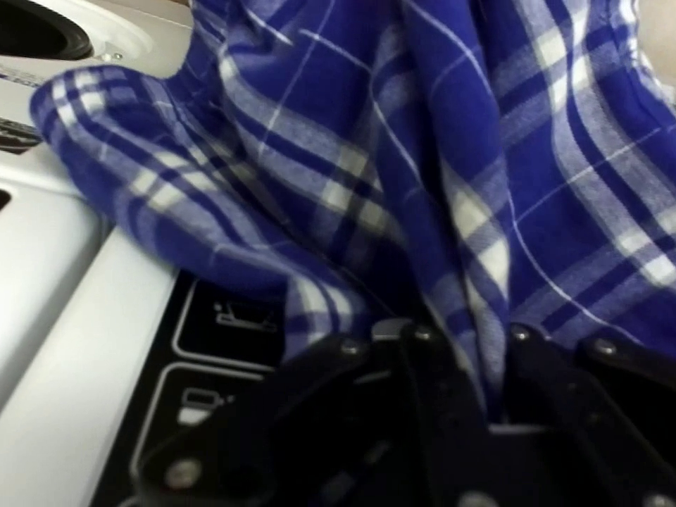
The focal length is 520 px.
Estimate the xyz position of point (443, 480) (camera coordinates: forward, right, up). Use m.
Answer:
(0.073, 0.015, -0.032)

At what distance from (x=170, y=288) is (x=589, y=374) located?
0.412ft

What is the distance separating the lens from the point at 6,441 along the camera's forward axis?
120 mm

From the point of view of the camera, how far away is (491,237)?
0.398ft

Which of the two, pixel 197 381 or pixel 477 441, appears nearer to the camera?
pixel 477 441

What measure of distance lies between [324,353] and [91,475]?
0.060 m

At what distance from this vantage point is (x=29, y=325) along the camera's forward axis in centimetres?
15.5

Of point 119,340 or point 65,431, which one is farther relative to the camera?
point 119,340

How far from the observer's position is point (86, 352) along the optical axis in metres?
0.144

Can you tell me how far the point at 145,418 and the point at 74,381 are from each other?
2.2 cm

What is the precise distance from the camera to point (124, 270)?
17.2cm

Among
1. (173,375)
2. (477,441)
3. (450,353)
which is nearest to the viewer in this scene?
(477,441)

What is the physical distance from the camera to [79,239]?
189 mm

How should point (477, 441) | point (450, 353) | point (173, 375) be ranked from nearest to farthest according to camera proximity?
point (477, 441) → point (450, 353) → point (173, 375)

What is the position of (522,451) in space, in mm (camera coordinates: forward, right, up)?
(90, 32, -34)

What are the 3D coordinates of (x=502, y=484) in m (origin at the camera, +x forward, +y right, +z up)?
(0.074, 0.024, -0.033)

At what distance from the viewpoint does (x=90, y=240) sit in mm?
191

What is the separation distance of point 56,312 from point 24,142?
0.109m

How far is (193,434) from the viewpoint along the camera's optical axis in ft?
0.302

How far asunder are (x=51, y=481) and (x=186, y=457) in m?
0.050

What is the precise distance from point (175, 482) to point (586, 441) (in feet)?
0.217

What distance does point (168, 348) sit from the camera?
150 mm

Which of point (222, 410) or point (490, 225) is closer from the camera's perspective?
point (222, 410)
